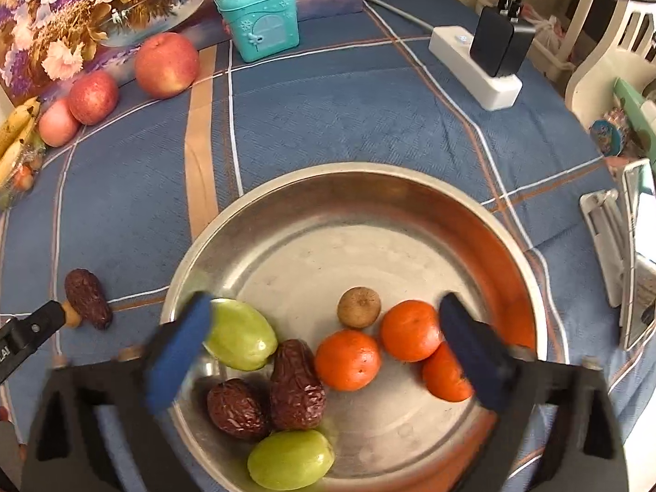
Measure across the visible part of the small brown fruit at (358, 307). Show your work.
Real size ≈ 2.4 cm
Edge pixels: (338, 303), (379, 312)
Size in pixels = √((379 − 338)² + (312 − 303)²) = 42 px
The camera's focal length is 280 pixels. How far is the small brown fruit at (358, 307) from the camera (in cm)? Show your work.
Distance = focal length × real size / size in pixels = 280 × 2.4 / 42 = 16.0 cm
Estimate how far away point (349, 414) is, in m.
0.14
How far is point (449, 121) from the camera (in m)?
0.21
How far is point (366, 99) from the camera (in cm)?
23.2
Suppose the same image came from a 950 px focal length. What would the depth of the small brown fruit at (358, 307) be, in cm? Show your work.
Distance = focal length × real size / size in pixels = 950 × 2.4 / 42 = 54.3 cm
